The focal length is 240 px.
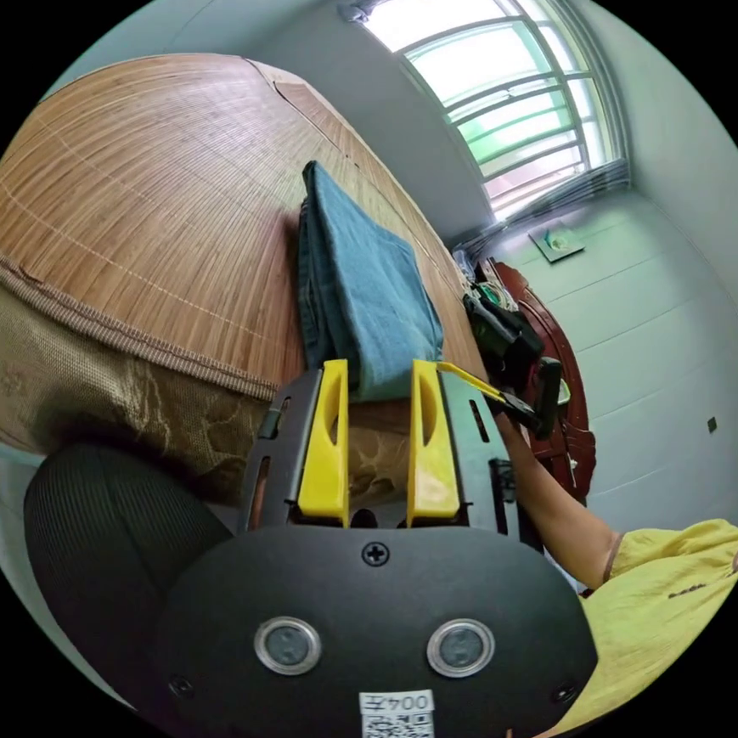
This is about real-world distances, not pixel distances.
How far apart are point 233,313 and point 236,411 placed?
0.062 metres

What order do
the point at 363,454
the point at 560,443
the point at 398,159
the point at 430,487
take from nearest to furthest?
1. the point at 430,487
2. the point at 363,454
3. the point at 560,443
4. the point at 398,159

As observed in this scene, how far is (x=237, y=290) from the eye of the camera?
5.73 inches

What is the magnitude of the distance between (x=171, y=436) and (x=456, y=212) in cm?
236.6

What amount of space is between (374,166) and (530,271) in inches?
67.78

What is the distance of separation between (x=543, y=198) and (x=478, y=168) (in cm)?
72.7

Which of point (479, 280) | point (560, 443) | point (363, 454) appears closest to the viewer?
point (363, 454)

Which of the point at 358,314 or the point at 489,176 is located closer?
the point at 358,314

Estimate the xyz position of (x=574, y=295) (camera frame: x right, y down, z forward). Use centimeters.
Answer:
(165.6, -59.0, 145.4)

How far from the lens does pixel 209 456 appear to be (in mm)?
118

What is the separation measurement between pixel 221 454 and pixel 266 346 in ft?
0.246

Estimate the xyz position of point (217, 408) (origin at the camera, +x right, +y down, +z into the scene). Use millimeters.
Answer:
(-85, 22, 119)

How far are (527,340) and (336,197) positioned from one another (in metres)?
1.205

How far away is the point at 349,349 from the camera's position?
0.544 feet

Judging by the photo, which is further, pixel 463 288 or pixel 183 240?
pixel 463 288

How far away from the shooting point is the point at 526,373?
1.199 meters

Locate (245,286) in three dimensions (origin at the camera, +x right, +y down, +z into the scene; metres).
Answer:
(-0.088, -0.058, 0.152)

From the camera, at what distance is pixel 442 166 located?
4.683 ft

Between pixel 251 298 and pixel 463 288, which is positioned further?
pixel 463 288

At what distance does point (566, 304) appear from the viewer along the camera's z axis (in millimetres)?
1486

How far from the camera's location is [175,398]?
0.101 m

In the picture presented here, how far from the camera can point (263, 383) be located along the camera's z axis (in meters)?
0.141

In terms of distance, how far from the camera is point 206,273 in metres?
0.129
